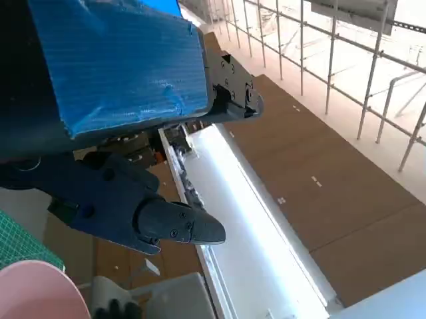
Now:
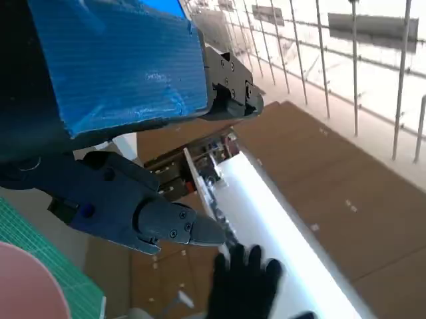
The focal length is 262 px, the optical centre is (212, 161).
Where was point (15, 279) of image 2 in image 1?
out of view
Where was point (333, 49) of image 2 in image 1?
[313, 25]
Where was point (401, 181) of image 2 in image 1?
[363, 160]
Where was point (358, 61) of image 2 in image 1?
[335, 39]
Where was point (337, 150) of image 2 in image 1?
[307, 127]
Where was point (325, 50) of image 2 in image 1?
[304, 25]
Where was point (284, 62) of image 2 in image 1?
[263, 34]
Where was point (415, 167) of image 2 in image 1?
[376, 148]
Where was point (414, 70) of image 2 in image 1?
[387, 53]
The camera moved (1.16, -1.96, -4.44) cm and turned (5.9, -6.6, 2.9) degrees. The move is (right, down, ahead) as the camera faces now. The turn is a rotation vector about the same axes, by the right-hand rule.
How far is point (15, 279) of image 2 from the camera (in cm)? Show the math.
Same point in image 1: out of view, so can't triangulate
Depth by eye ≈ 28.3 cm
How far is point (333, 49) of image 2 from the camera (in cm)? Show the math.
Same point in image 1: (313, 25)
Lens distortion: small
Without the rotation = (313, 25) rotated by (-5.9, 6.6, -2.9) degrees = (337, 46)
Disparity in x = 337 - 333 = 4 px, too small to triangulate
Depth by eye ≈ 291.0 cm
